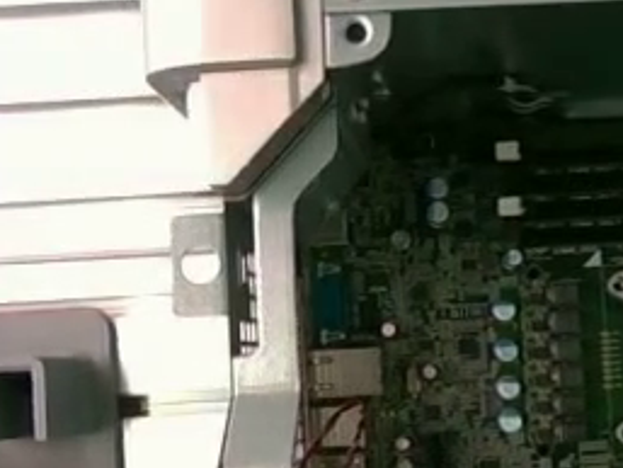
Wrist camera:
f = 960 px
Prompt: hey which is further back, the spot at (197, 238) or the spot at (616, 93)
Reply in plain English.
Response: Of the pair the spot at (197, 238) and the spot at (616, 93), the one farther out is the spot at (616, 93).

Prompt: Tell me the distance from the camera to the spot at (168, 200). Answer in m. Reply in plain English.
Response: The estimated depth of the spot at (168, 200) from the camera is 0.400 meters.

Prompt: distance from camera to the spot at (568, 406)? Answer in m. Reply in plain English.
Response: The range from the camera to the spot at (568, 406) is 0.342 meters.

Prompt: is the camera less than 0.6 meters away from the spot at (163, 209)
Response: yes

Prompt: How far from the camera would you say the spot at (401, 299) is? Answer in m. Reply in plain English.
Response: From where the picture was taken, the spot at (401, 299) is about 0.361 meters away.

